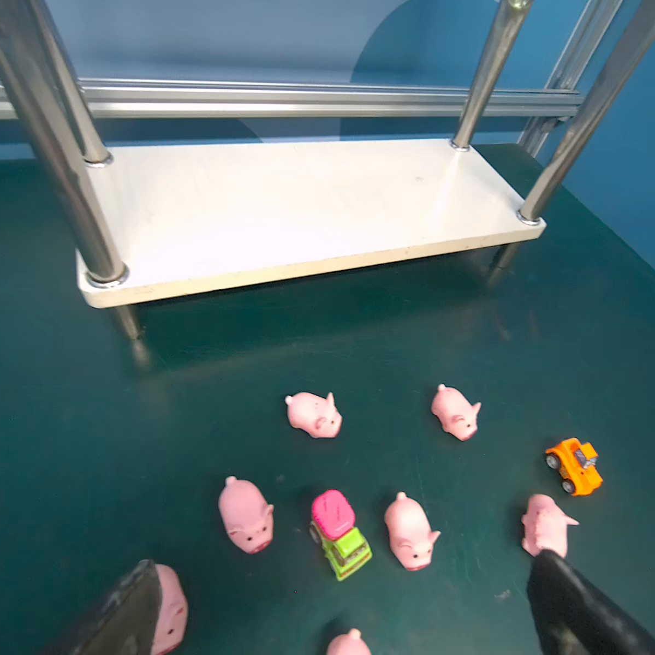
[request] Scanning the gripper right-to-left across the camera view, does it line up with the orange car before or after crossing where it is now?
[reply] before
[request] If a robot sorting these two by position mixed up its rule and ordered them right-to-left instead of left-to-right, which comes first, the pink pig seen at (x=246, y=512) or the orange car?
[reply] the orange car
